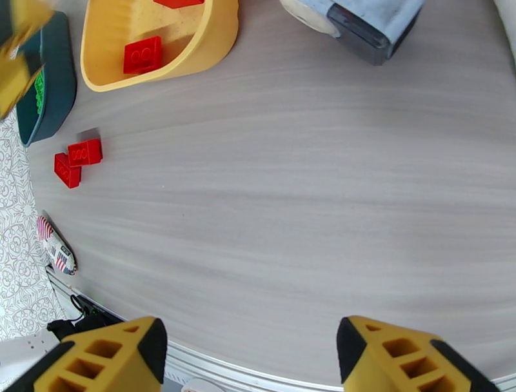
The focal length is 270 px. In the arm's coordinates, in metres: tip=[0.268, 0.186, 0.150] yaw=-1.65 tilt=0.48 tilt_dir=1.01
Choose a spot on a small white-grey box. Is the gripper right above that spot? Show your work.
Small white-grey box: at (361, 19)
Where the gripper would land: (331, 219)
Error right in the picture: about 0.026 m
Error up in the picture: about 0.135 m
Picture right, in the arm's axes = (cos(yaw), sin(yaw)) = (cos(-1.65), sin(-1.65)) = (-0.079, -0.997)
Picture up, in the arm's axes = (-sin(yaw), cos(yaw)) = (0.997, -0.079)
Move = error right * picture right + error up * picture up = 0.026 * (-0.079, -0.997) + 0.135 * (0.997, -0.079) = (0.133, -0.037) m
New position = tip + move = (0.268, 0.186) + (0.133, -0.037) = (0.401, 0.149) m
Length of the move = sqrt(0.133^2 + (-0.037)^2) = 0.138 m
Lined up (within 0.02 m)? 0.138 >= 0.02, so no
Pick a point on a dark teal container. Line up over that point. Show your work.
Dark teal container: at (45, 84)
Where the gripper would land: (331, 219)
Error right in the picture: about -0.336 m
Error up in the picture: about 0.158 m
Picture right, in the arm's axes = (cos(yaw), sin(yaw)) = (cos(-1.65), sin(-1.65)) = (-0.079, -0.997)
Picture up, in the arm's axes = (-sin(yaw), cos(yaw)) = (0.997, -0.079)
Move = error right * picture right + error up * picture up = -0.336 * (-0.079, -0.997) + 0.158 * (0.997, -0.079) = (0.184, 0.323) m
New position = tip + move = (0.268, 0.186) + (0.184, 0.323) = (0.452, 0.509) m
Length of the move = sqrt(0.184^2 + 0.323^2) = 0.372 m
Lined up to begin with (within 0.02 m)? 0.372 >= 0.02, so no
